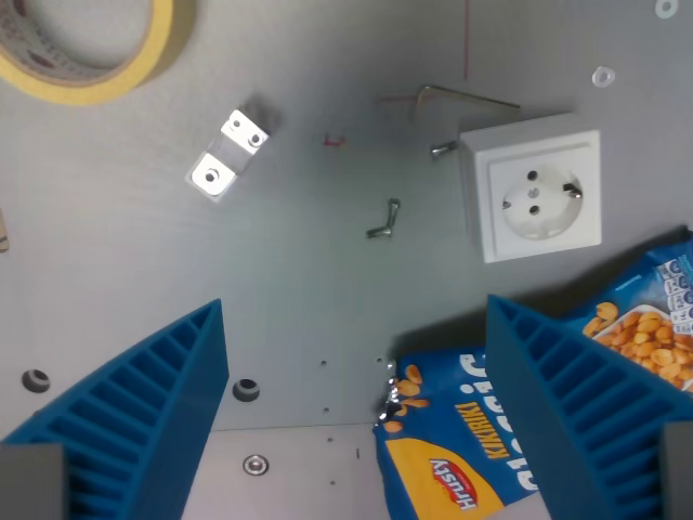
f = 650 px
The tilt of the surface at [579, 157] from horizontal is 16°.
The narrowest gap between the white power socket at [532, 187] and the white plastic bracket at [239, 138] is 10.2 cm.
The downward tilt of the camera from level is 68°.
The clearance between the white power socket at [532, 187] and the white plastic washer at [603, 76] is 2.2 cm.
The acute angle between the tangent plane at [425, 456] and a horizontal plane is 3°.
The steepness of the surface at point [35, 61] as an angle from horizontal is 90°.
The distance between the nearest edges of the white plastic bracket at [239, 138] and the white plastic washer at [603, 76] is 17.6 cm.
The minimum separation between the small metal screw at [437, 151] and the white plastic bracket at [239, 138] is 9.1 cm.
